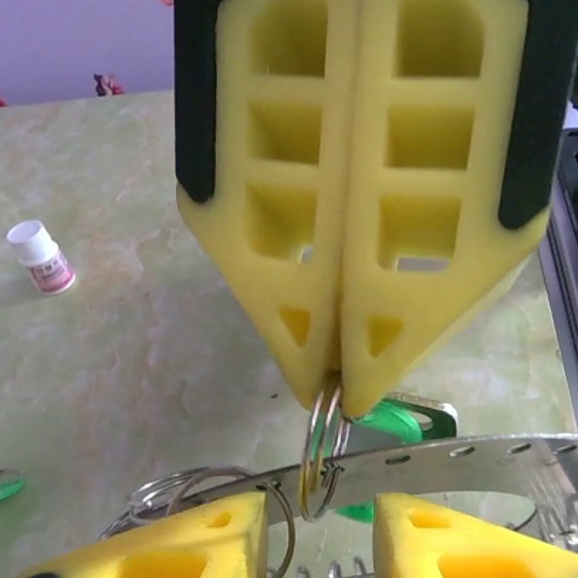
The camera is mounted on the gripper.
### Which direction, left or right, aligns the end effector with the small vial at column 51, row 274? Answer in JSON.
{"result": "left"}

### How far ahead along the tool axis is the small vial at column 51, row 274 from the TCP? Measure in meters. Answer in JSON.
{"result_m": 0.295}

